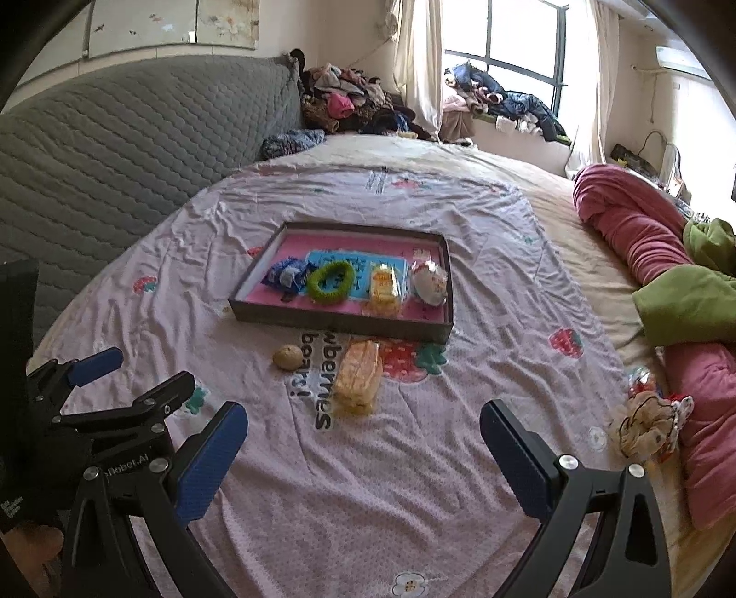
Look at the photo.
Question: Could a parallel gripper set to 80 millimetres close around the yellow snack bar near column 361, row 368?
Answer: yes

